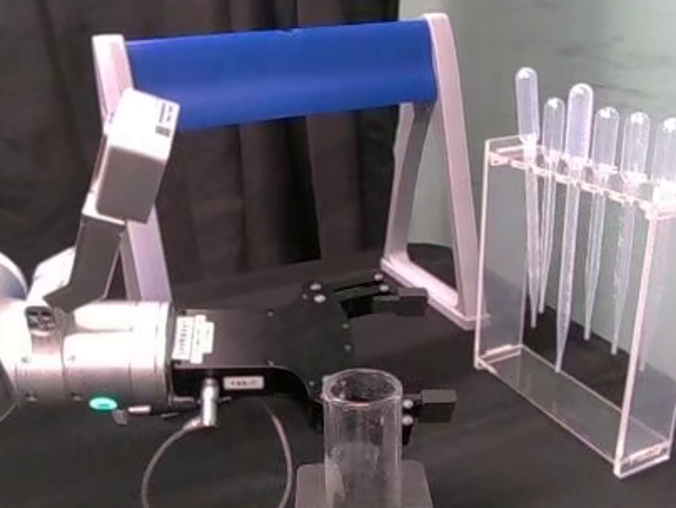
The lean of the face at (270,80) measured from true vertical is 13°.
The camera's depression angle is 22°.
